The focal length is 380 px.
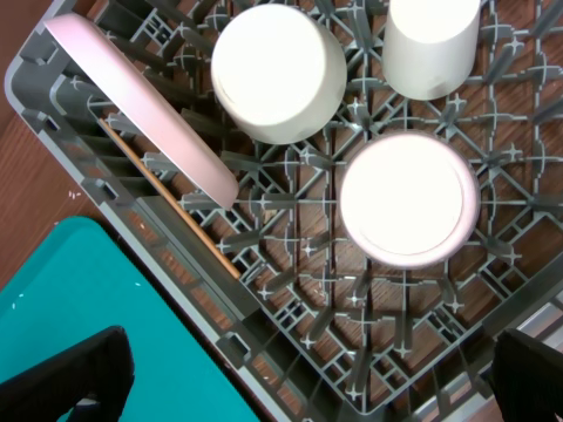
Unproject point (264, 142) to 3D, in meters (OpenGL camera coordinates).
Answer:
(-0.015, 0.063, -0.351)

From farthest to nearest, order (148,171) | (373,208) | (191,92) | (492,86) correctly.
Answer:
1. (148,171)
2. (191,92)
3. (492,86)
4. (373,208)

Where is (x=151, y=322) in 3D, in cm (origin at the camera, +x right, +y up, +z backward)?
(-15.2, -13.2, -46.2)

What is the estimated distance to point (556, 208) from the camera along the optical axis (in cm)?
27.3

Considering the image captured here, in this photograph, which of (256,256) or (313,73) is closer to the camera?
(313,73)

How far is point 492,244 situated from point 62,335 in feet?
1.681

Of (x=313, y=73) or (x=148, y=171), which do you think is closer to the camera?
(x=313, y=73)

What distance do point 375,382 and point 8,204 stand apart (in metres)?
0.510

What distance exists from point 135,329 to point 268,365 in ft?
0.668

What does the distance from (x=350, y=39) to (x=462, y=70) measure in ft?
0.402

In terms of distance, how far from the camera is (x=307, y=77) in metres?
0.297

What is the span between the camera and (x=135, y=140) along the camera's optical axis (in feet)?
1.468

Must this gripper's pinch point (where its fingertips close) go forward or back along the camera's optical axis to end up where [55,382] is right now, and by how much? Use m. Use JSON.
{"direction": "back", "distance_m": 0.023}

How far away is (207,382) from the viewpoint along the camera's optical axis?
0.443 meters

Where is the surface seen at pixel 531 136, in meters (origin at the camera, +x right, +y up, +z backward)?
(0.227, 0.068, -0.326)

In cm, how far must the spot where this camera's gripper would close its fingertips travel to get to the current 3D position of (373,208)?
20.2

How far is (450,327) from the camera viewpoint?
348mm

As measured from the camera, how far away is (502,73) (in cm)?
30.6

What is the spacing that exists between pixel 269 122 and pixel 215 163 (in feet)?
0.238

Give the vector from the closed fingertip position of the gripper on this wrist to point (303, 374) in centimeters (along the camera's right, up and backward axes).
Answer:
(1.5, -12.6, -27.9)

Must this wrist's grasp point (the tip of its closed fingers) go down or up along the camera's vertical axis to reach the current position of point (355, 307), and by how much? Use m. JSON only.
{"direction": "down", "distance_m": 0.063}

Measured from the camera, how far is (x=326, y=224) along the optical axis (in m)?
0.386

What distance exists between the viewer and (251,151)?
1.316 feet

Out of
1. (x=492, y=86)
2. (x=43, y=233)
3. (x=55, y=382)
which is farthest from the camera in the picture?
(x=43, y=233)

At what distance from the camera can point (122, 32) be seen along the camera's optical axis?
42.7 cm

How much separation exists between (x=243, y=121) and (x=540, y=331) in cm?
27.9

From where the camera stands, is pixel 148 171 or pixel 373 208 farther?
pixel 148 171
